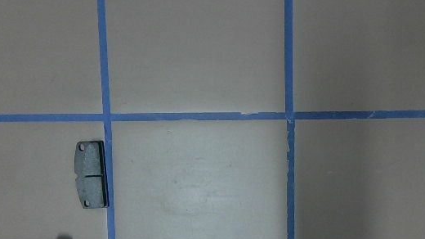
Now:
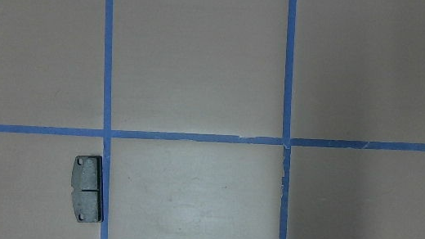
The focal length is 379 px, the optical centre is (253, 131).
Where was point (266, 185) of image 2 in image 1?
[271, 161]
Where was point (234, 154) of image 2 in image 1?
[237, 131]
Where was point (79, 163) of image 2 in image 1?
[81, 149]
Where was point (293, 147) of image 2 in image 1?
[296, 121]
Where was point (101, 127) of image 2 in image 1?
[101, 111]
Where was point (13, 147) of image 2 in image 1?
[13, 137]
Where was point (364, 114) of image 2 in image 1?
[368, 83]
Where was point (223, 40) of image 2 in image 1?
[219, 15]
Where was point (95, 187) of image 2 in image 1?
[98, 173]
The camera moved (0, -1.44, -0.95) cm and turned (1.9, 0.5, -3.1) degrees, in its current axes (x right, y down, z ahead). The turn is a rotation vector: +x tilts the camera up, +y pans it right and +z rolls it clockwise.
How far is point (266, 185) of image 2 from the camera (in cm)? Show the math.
Match in image 1: (271, 161)
Lens distortion: small
Without the rotation = (271, 161) rotated by (-1.9, -0.5, 3.1) degrees = (266, 175)
Disparity in y = 175 − 185 = -10 px
Pixels from centre = 175 − 131 = 44 px
Depth = (focal length × move down − pixels from centre × move ahead) ÷ disparity = (379 × (-1.44) − 44 × (-0.95)) ÷ (-10) = (-545.76 − (-41.8)) ÷ (-10) = -503.96 ÷ (-10) = 50.4 cm
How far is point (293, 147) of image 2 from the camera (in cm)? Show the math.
Match in image 1: (296, 121)
Lens distortion: small
Without the rotation = (296, 121) rotated by (-1.9, -0.5, 3.1) degrees = (293, 136)
Disparity in y = 136 − 147 = -11 px
Pixels from centre = 136 − 131 = 5 px
Depth = (focal length × move down − pixels from centre × move ahead) ÷ disparity = (379 × (-1.44) − 5 × (-0.95)) ÷ (-11) = (-545.76 − (-4.75)) ÷ (-11) = -541.01 ÷ (-11) = 49.2 cm
